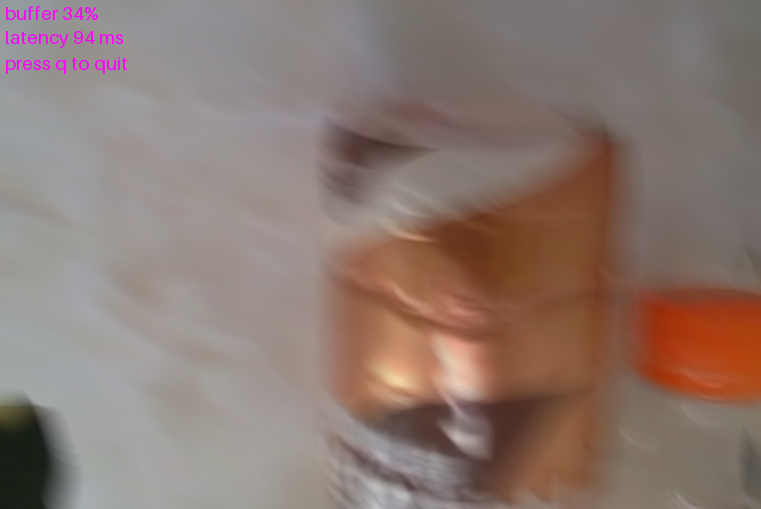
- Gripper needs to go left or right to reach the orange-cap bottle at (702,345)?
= right
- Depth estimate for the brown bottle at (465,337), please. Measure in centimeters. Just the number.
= 13.0
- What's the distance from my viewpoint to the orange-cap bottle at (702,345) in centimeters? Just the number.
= 16.0
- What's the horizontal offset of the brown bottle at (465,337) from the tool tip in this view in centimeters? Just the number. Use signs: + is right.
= +0.9
